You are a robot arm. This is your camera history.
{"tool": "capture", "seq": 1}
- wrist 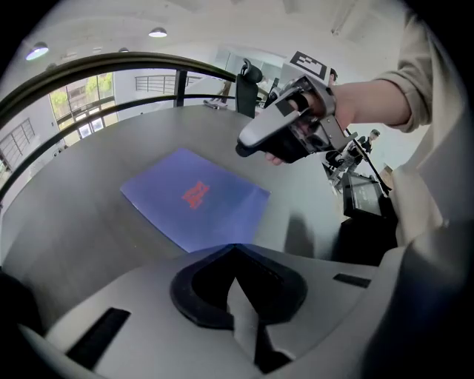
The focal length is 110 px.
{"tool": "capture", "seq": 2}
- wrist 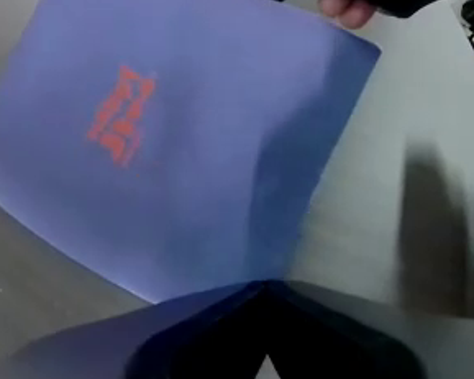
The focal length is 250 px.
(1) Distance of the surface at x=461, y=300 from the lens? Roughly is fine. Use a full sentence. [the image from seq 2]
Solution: Measured from the camera, the surface at x=461, y=300 is 13 centimeters away.
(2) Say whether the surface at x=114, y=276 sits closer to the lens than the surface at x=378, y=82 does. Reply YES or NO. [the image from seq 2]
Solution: YES.
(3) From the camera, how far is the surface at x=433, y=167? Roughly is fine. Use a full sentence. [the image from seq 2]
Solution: The camera is separated from the surface at x=433, y=167 by 16 centimeters.
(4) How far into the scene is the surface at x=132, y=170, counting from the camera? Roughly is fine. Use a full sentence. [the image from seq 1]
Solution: The surface at x=132, y=170 lies at roughly 17 centimeters from the camera.
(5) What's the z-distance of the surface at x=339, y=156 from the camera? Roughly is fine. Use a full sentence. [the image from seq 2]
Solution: The camera depth at the surface at x=339, y=156 is 15 centimeters.
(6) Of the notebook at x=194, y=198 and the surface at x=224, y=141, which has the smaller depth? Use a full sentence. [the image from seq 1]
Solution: Measured from the camera, the closer of the notebook at x=194, y=198 and the surface at x=224, y=141 is the notebook at x=194, y=198.
